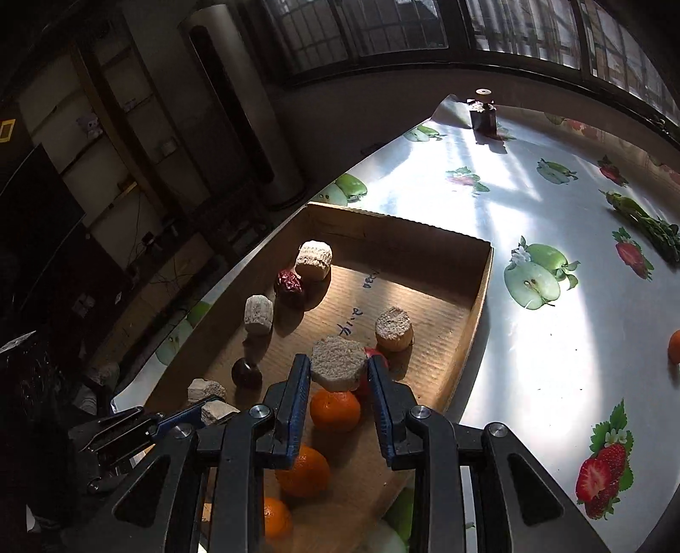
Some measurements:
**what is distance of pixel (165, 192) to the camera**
About 1.439 meters from the camera.

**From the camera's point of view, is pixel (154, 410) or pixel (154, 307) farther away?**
Pixel (154, 307) is the farther one.

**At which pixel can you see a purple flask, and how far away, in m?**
I can't see the purple flask here.

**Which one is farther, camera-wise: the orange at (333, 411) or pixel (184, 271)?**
Pixel (184, 271).

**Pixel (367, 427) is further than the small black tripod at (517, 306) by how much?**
This image doesn't seem to have a small black tripod in it.

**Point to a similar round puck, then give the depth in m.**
(394, 328), 0.180 meters

